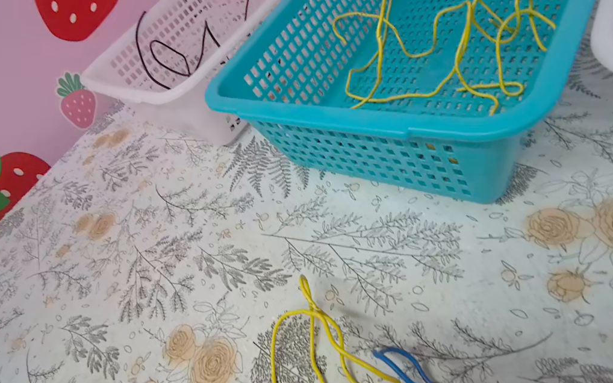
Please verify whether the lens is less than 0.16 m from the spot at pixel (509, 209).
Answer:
no
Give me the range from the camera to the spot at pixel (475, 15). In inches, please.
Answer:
17.1 in
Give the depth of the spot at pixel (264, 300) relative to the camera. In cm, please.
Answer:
31.9 cm
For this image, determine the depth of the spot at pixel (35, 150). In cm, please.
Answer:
67.2 cm
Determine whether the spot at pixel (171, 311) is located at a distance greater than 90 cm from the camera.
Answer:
no
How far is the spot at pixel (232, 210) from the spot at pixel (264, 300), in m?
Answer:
0.110 m
